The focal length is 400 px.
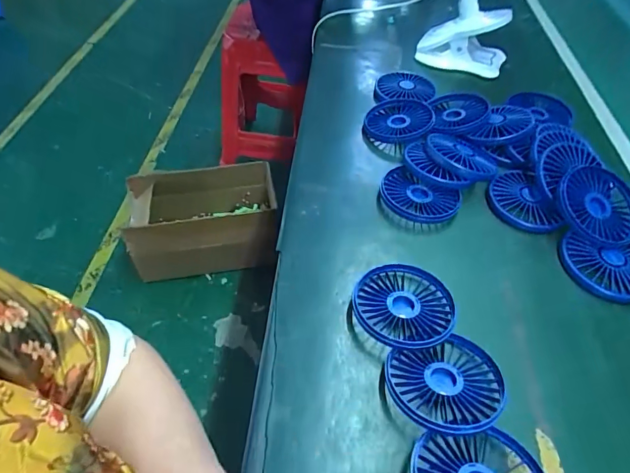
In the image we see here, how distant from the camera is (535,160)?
457mm

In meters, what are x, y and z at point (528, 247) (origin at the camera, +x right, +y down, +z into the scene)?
(0.222, 0.011, 0.418)

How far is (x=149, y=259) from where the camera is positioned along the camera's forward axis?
1.057 m

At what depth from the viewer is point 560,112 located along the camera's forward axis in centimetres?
55.7

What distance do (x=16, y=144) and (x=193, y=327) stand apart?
0.979 metres

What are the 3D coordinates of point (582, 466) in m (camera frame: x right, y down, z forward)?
(0.198, 0.170, 0.296)

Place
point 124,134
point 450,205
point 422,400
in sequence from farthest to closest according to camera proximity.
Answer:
point 124,134 → point 450,205 → point 422,400

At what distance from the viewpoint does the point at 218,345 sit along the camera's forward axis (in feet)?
3.561

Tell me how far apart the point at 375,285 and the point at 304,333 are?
0.256ft

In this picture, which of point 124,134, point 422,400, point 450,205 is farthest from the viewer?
point 124,134

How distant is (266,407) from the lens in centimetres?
31.2

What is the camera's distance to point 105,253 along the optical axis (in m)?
1.225

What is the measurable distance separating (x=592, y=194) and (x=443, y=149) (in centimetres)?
16.0

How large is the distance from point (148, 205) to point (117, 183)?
23.9 centimetres

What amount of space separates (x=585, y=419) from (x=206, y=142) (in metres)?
1.434

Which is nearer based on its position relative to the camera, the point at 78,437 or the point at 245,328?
the point at 78,437

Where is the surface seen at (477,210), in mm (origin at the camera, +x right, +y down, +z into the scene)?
(179, -28, 444)

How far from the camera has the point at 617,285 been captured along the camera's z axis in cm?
38.2

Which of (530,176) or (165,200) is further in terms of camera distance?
(165,200)

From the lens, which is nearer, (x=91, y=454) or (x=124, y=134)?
(x=91, y=454)

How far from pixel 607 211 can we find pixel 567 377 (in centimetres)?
18.9

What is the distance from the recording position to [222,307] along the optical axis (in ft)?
3.763

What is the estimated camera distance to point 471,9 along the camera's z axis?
0.674m
